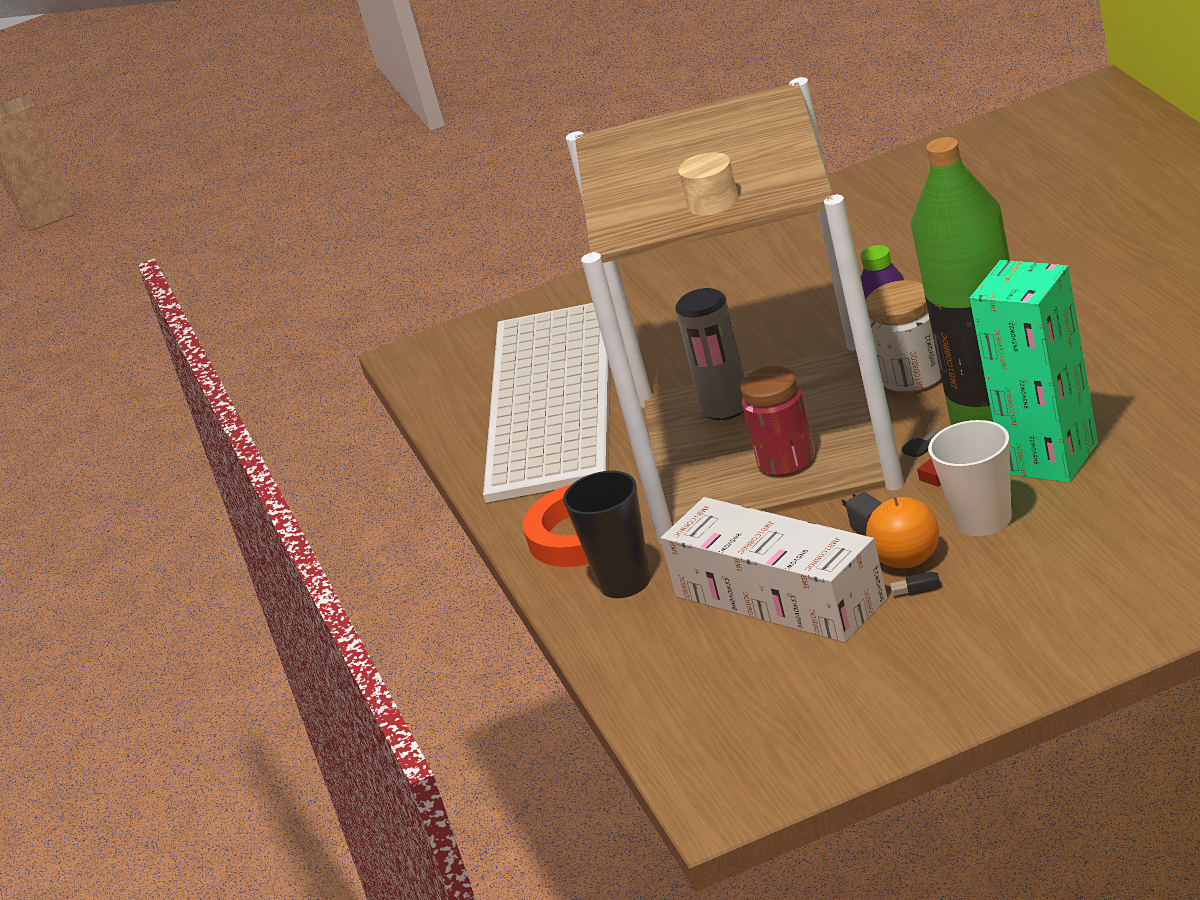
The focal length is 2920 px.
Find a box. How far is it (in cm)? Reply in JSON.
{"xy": [775, 568], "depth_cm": 268.3}
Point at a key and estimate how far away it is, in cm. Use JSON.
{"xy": [918, 445], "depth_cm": 292.0}
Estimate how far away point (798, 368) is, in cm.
308.9
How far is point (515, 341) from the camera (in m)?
3.261
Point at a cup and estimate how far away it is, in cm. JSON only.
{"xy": [610, 531], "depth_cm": 277.2}
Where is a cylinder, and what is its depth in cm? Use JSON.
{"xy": [708, 183], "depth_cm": 272.2}
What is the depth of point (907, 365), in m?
2.988
